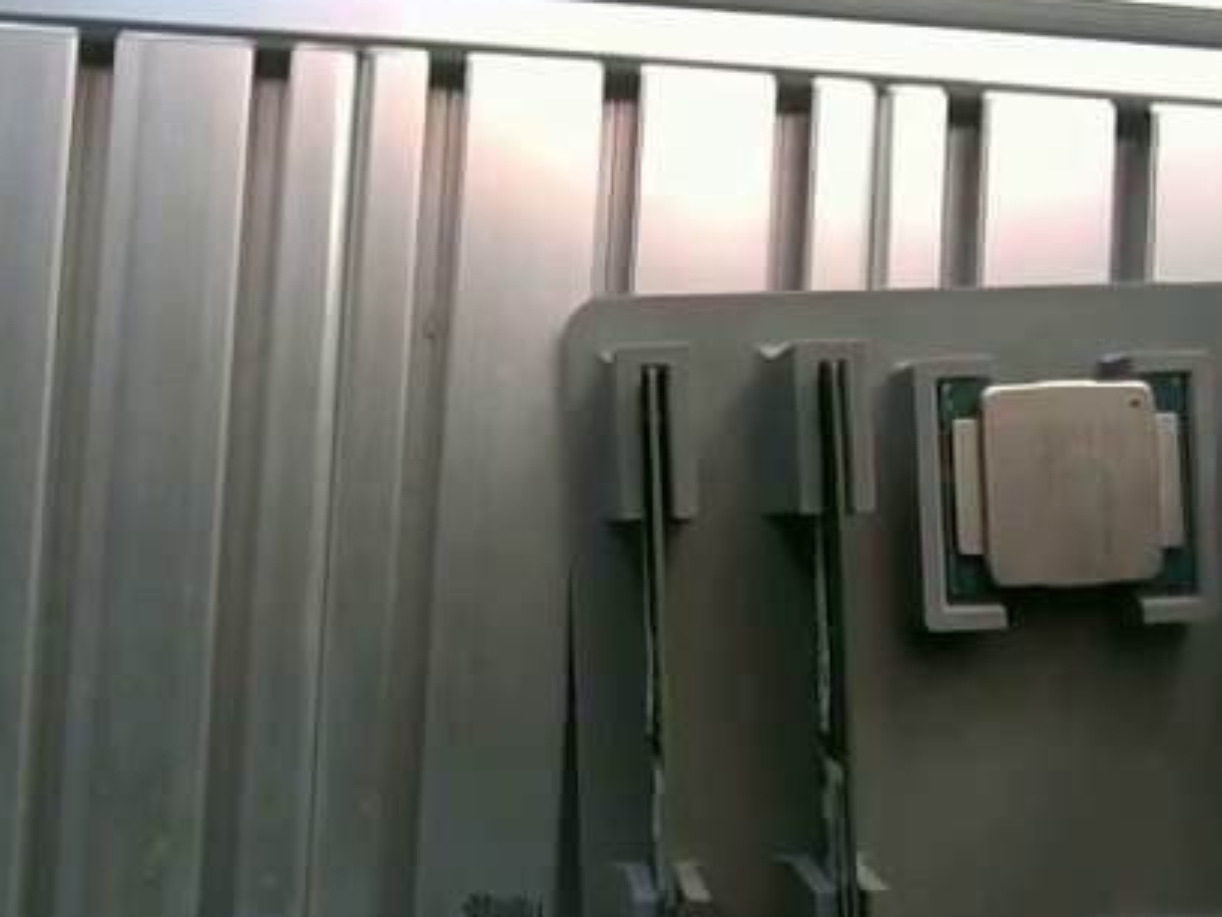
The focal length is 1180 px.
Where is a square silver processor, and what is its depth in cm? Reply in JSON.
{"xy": [1067, 504], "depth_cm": 24.7}
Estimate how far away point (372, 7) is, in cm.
26.6
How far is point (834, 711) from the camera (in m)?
0.24
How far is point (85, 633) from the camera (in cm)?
25.6
